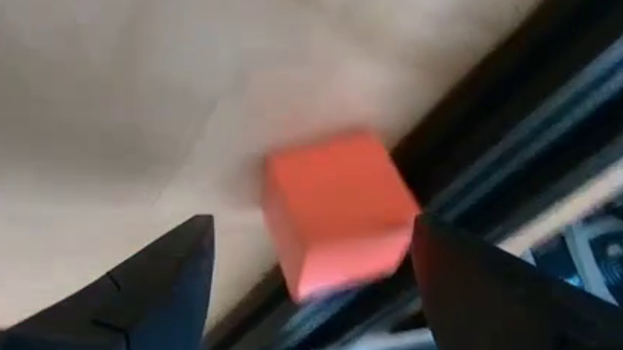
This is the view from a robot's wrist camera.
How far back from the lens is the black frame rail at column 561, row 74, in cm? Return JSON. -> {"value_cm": 11.2}
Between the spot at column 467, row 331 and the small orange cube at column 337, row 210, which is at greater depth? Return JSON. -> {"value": "small orange cube at column 337, row 210"}
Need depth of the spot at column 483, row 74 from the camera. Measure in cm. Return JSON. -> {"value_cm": 12.9}
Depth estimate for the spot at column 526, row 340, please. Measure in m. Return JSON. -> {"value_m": 0.070}
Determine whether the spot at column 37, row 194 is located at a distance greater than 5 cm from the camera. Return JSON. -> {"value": true}
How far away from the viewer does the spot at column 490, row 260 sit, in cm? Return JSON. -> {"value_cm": 8.2}
